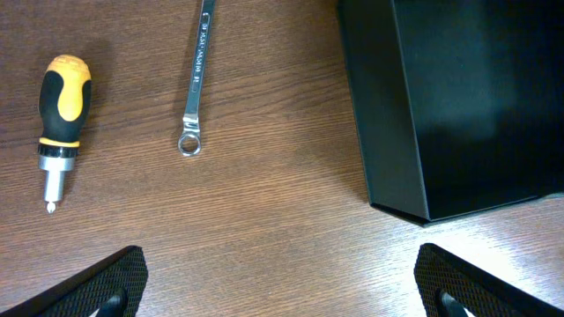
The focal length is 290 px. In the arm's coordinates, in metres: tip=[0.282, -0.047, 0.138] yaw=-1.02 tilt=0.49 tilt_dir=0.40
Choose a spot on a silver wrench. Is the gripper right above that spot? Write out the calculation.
Silver wrench: at (190, 120)
Going straight down, the gripper lands at: (267, 203)
Offset right in the picture: about -0.062 m
Offset up in the picture: about 0.067 m
Picture right, in the arm's axes = (cos(yaw), sin(yaw)) = (cos(-1.02), sin(-1.02)) = (0.523, -0.852)
Picture up, in the arm's axes = (-sin(yaw), cos(yaw)) = (0.852, 0.523)
Move = offset right * picture right + offset up * picture up = -0.062 * (0.523, -0.852) + 0.067 * (0.852, 0.523) = (0.025, 0.088) m
Goal = tip + move = (0.282, -0.047) + (0.025, 0.088) = (0.307, 0.041) m
Length of the move = sqrt(0.025^2 + 0.088^2) = 0.091 m
Lined up (within 0.02 m)? 0.091 >= 0.02, so no
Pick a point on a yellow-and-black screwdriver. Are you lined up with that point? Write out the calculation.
Yellow-and-black screwdriver: at (67, 83)
Going straight down, the gripper lands at: (267, 203)
Offset right in the picture: about -0.145 m
Offset up in the picture: about 0.089 m
Picture right, in the arm's axes = (cos(yaw), sin(yaw)) = (cos(-1.02), sin(-1.02)) = (0.523, -0.852)
Picture up, in the arm's axes = (-sin(yaw), cos(yaw)) = (0.852, 0.523)
Move = offset right * picture right + offset up * picture up = -0.145 * (0.523, -0.852) + 0.089 * (0.852, 0.523) = (0.000, 0.170) m
Goal = tip + move = (0.282, -0.047) + (0.000, 0.170) = (0.282, 0.123) m
Length of the move = sqrt(0.000^2 + 0.170^2) = 0.170 m
Lined up (within 0.02 m)? 0.170 >= 0.02, so no
